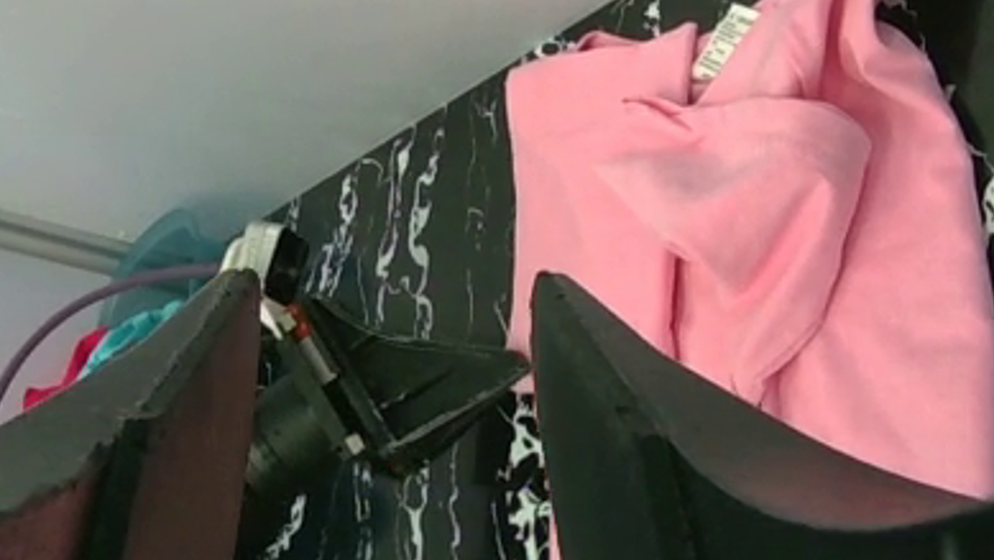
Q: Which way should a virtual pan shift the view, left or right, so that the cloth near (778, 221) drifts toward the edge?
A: left
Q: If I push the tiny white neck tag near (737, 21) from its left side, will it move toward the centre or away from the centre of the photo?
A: away from the centre
